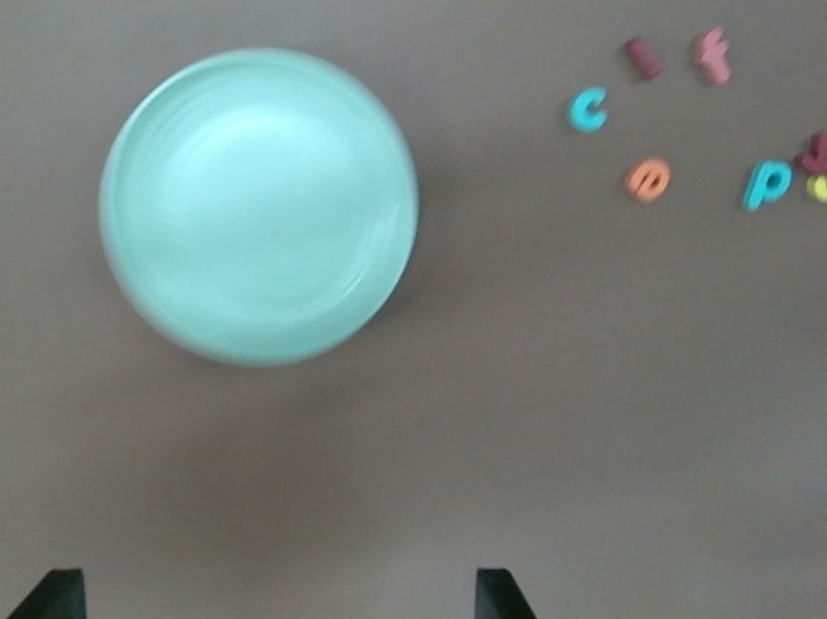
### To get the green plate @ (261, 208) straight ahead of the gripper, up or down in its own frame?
up

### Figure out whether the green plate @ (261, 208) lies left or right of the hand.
left

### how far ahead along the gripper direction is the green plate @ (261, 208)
28.5 cm

